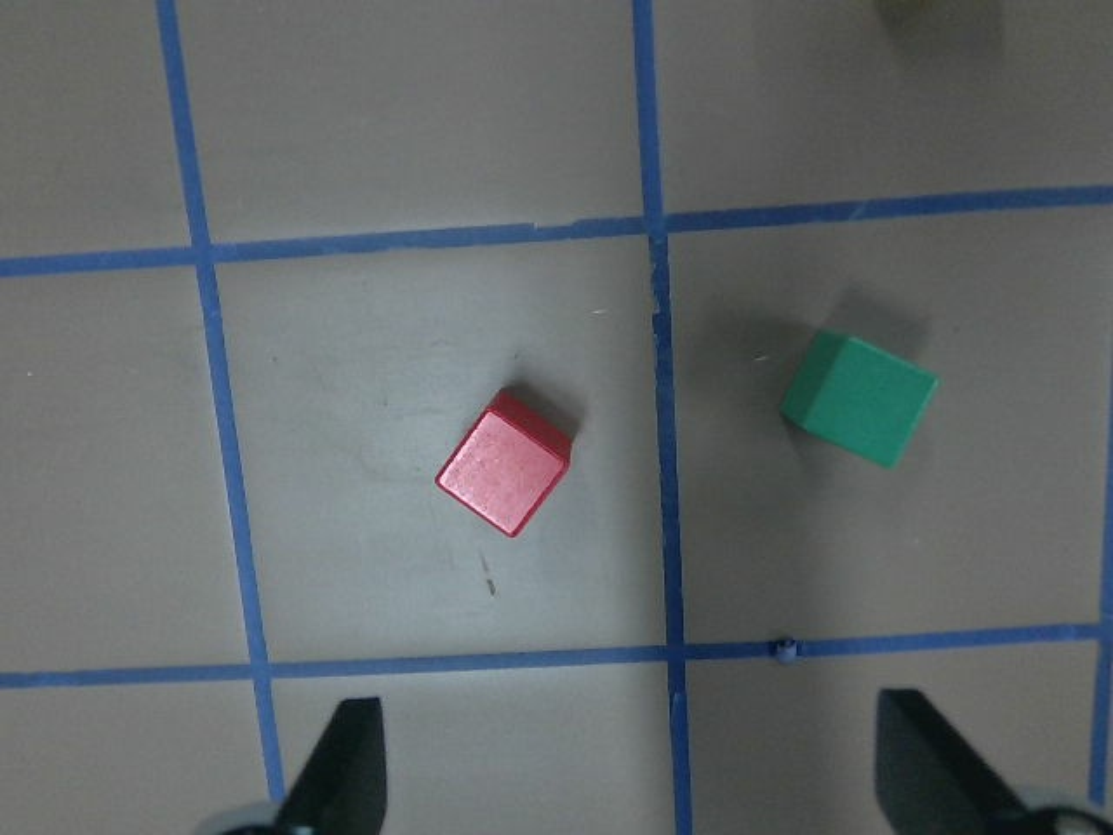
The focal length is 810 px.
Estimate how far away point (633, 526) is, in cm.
44.8
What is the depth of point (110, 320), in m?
0.433
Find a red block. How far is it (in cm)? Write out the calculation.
Location: (512, 456)
Opposite edges: (475, 510), (541, 418)
Size in the image = sqrt((541 - 475)^2 + (510 - 418)^2) = 113 px
Actual size ≈ 5.9 cm
Distance = focal length * actual size / size in the image = 810 * 5.9 / 113 = 42.3 cm
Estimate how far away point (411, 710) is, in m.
0.473
